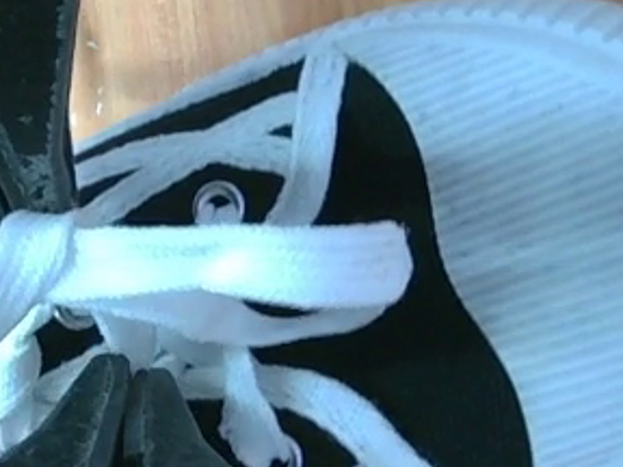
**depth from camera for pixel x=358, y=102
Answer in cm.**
15.0 cm

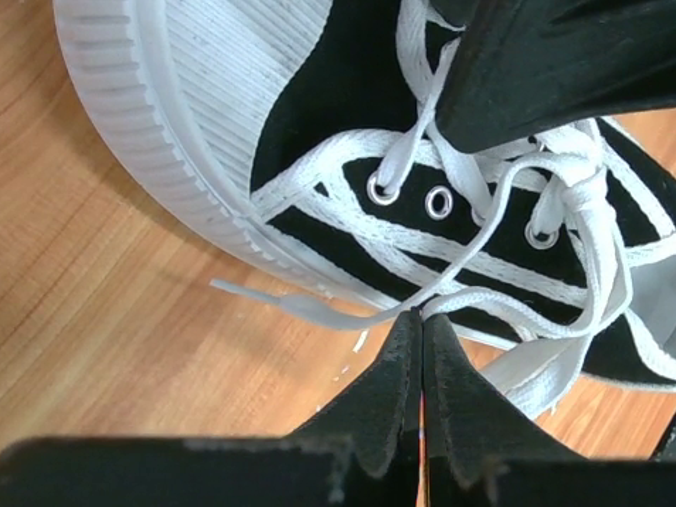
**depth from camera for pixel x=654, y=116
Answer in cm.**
26.3 cm

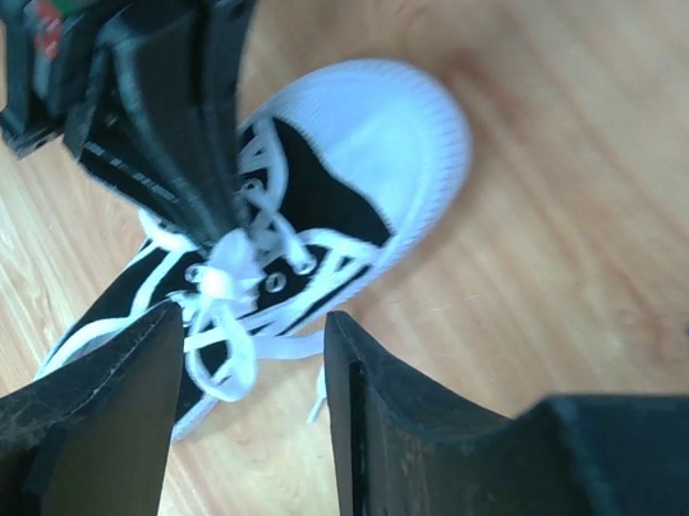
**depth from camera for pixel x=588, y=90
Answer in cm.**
23.2 cm

